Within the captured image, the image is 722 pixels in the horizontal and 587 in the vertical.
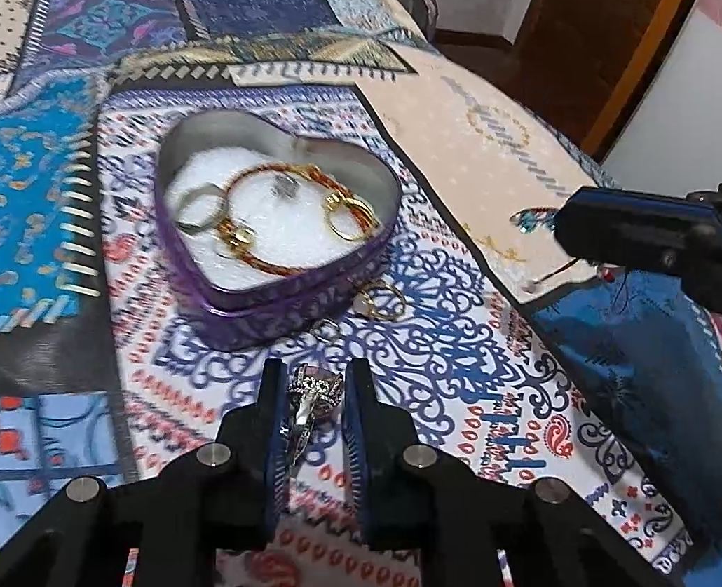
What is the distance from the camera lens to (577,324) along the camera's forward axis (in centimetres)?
18.4

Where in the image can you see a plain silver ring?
(196,213)

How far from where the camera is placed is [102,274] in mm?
151

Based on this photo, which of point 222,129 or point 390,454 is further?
point 222,129

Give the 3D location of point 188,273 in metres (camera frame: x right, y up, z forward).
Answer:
(-0.052, 0.006, 0.123)

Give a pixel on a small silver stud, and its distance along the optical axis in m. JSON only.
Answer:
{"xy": [285, 192], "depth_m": 0.167}

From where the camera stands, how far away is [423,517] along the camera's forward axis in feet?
0.23

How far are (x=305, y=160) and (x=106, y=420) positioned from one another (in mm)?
133

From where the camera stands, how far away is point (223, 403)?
133mm

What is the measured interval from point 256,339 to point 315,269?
0.103 ft

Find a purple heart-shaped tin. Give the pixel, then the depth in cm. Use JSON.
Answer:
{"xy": [291, 311], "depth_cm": 13.8}

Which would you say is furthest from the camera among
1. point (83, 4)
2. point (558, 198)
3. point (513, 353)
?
point (83, 4)

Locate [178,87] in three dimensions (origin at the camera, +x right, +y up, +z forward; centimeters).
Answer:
(-10.9, 12.5, 22.3)

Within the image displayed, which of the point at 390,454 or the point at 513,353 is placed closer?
the point at 390,454

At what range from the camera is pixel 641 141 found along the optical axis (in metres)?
0.96

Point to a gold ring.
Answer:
[383, 299]

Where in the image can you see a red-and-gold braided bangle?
(277, 262)

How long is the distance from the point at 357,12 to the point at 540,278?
51.0 centimetres

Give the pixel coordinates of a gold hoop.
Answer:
(343, 220)

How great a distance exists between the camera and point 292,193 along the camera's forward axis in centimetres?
16.9

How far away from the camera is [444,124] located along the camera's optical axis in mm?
283

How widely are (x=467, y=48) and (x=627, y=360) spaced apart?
210.4cm

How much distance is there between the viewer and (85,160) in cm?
17.5
